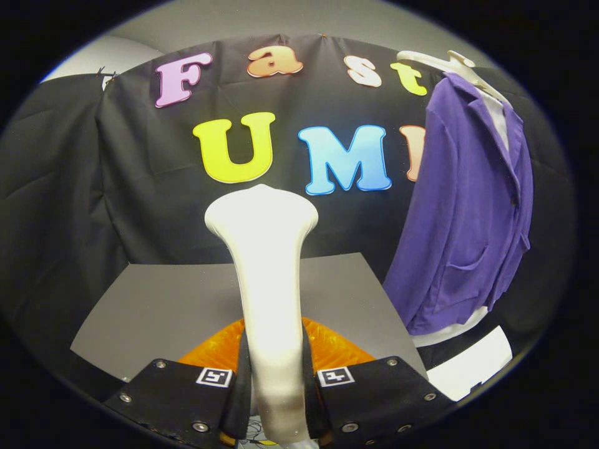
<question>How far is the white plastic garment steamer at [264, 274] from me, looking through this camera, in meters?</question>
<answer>The distance between the lens and the white plastic garment steamer at [264, 274] is 0.122 meters.</answer>
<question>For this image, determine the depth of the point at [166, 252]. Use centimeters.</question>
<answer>The distance from the camera to the point at [166, 252] is 73.5 centimeters.</answer>
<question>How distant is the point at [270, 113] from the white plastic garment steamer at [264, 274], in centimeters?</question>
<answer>A string stretched from the white plastic garment steamer at [264, 274] to the point at [270, 113] would measure 76.0 centimeters.</answer>
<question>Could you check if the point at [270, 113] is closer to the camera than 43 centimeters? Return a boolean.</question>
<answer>false</answer>
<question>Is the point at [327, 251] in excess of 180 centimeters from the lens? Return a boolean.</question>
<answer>false</answer>
